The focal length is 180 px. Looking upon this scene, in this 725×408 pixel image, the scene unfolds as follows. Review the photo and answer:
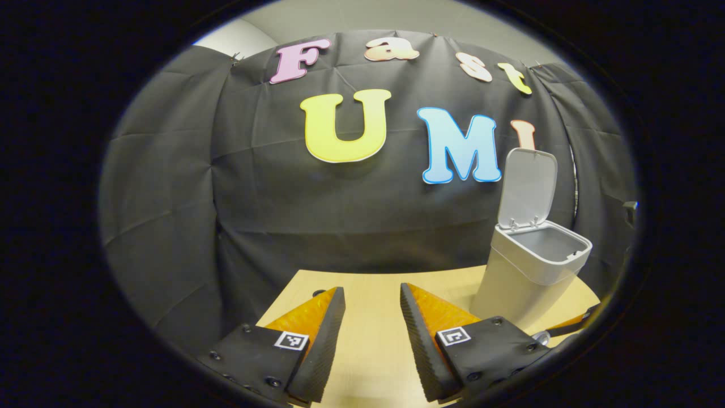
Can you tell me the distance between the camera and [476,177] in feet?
2.056

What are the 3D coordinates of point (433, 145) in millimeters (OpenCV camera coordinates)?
(249, -253, 602)

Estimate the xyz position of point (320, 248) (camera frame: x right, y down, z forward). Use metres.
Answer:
(-0.188, 0.197, 0.715)

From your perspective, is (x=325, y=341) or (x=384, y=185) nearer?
(x=325, y=341)

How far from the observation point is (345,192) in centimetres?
65.4

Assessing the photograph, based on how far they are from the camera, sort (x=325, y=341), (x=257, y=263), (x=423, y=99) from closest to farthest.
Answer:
1. (x=325, y=341)
2. (x=423, y=99)
3. (x=257, y=263)

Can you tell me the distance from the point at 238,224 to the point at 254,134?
0.470 meters

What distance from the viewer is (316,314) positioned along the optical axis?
0.311 ft

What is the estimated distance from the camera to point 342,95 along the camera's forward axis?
1.899 feet

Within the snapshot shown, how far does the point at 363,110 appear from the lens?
592 millimetres

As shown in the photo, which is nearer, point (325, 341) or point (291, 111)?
point (325, 341)

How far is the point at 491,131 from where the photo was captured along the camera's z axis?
57.4 cm

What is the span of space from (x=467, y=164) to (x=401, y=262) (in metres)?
0.527

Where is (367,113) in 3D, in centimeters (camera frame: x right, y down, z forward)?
(0.5, -38.8, 59.0)

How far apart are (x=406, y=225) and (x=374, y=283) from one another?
288 mm

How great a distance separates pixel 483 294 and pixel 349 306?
42.6cm

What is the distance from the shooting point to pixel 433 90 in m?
0.557

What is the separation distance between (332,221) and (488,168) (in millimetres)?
688

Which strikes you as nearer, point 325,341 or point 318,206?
point 325,341

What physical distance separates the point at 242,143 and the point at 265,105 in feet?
0.712

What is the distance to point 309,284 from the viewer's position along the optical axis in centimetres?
64.0

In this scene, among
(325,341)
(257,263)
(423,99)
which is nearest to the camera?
(325,341)

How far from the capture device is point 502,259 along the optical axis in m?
0.295
